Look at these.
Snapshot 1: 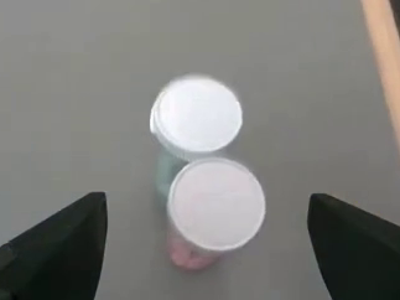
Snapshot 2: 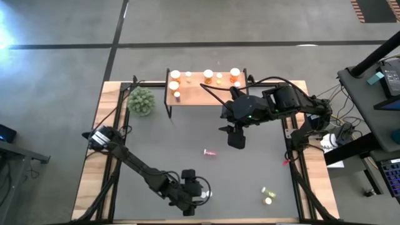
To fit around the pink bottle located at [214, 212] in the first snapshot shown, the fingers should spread 1in.
